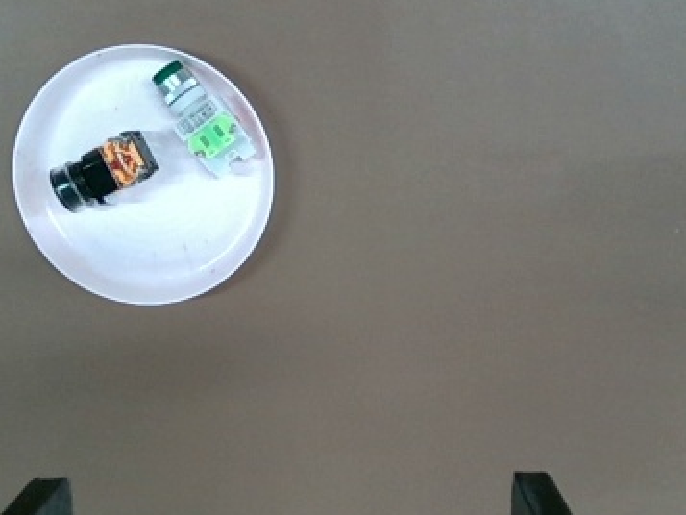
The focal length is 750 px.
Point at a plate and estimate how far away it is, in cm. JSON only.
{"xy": [173, 235], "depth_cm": 54.7}
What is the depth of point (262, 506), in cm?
58.2
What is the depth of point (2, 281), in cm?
55.6
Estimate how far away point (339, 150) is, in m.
0.54
